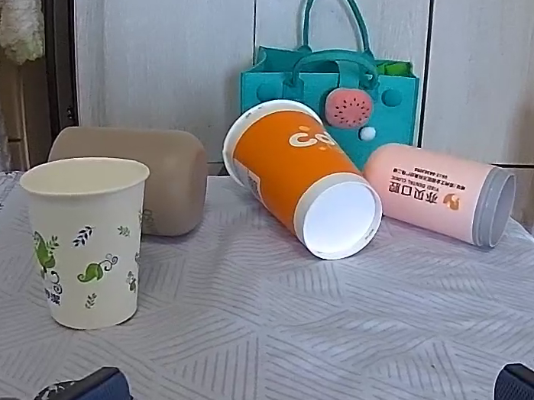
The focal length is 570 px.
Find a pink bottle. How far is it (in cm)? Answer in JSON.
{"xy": [445, 195], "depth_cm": 40.4}
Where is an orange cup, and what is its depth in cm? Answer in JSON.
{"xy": [279, 153], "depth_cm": 40.1}
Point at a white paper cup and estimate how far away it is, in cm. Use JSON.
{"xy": [84, 204], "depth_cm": 25.4}
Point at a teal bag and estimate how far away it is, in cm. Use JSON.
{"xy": [364, 98], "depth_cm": 89.2}
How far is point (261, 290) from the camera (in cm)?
33.8
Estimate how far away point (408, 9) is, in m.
1.05
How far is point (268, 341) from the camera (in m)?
0.29
